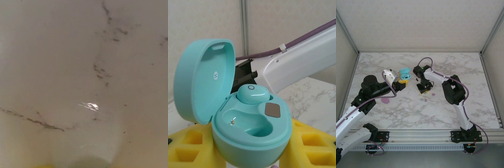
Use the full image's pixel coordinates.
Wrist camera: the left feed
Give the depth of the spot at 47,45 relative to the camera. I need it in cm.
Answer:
That's 6.9cm.
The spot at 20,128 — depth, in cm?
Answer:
8.3cm from the camera.
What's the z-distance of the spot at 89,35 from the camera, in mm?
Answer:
Its depth is about 67mm.
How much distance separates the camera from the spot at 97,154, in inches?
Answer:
3.4in or so.
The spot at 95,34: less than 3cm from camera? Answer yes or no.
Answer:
No.
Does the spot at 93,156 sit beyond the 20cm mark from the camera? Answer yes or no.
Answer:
No.
